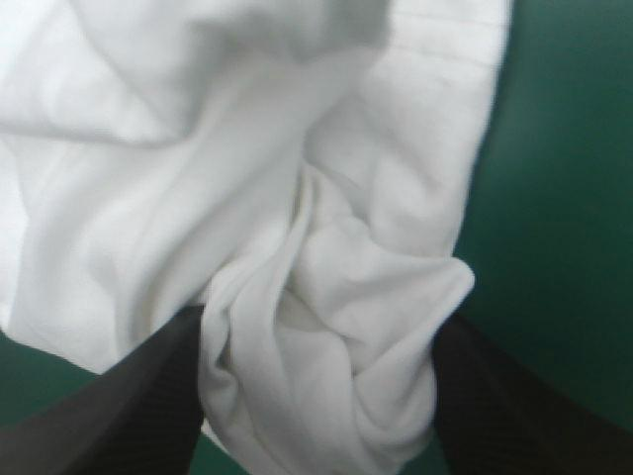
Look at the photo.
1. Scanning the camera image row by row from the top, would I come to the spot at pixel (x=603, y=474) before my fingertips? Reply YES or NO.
NO
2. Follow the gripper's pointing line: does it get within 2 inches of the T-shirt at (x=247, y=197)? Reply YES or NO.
YES
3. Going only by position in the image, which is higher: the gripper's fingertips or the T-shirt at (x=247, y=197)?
the T-shirt at (x=247, y=197)
